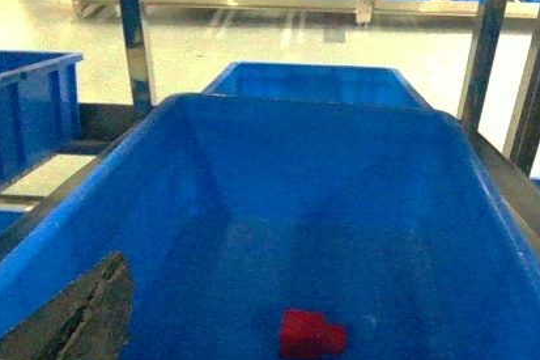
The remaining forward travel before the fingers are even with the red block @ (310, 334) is 24 centimeters.
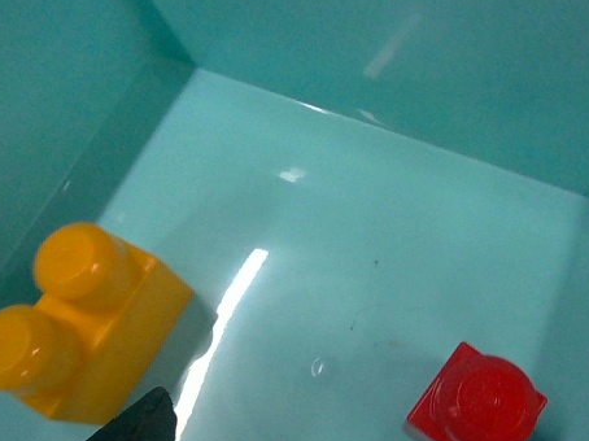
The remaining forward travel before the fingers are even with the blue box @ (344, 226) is 13 centimeters.
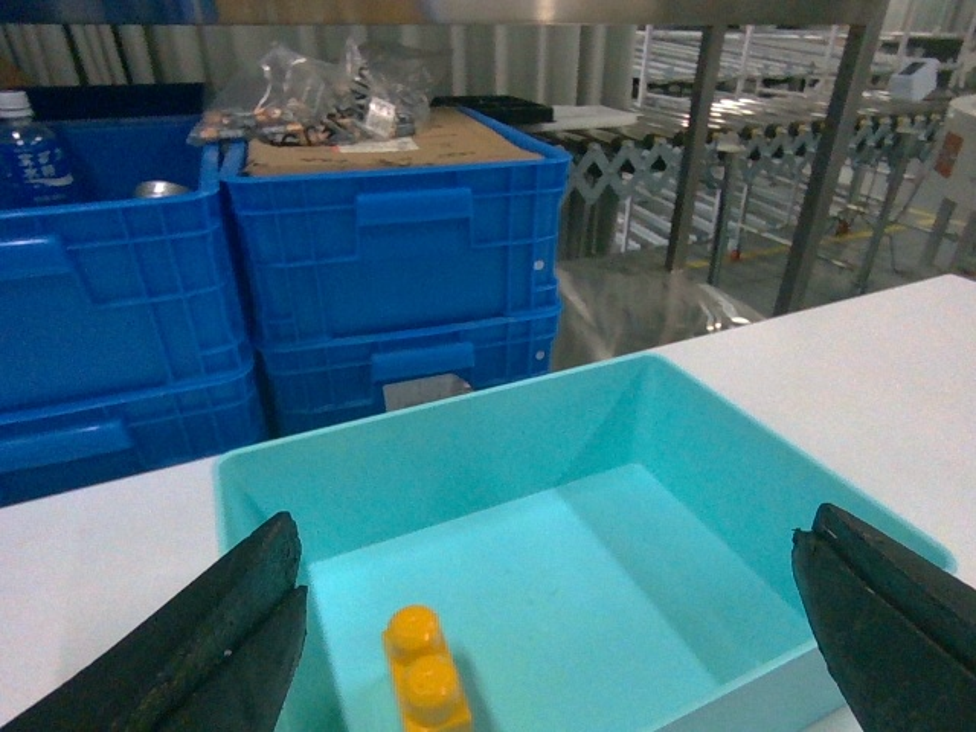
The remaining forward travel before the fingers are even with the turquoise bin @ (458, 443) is 27 centimeters.
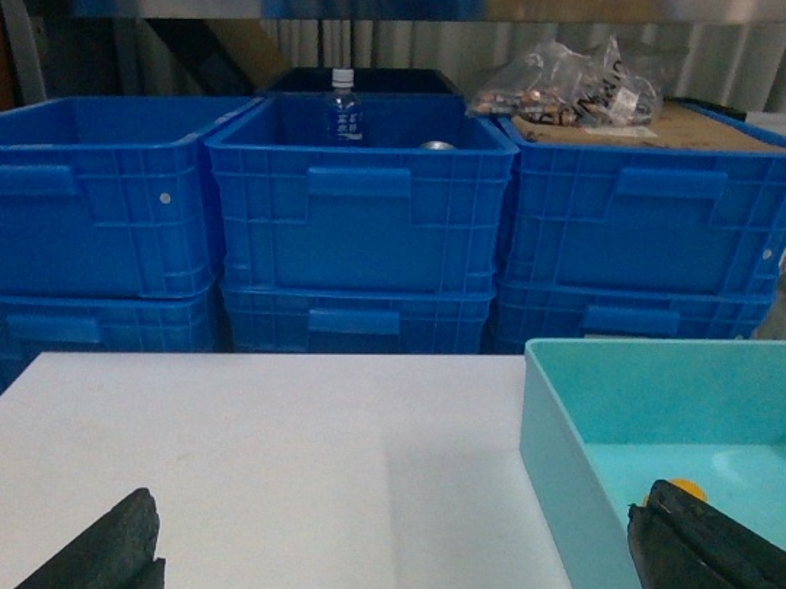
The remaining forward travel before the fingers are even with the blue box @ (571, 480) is 20 centimeters.
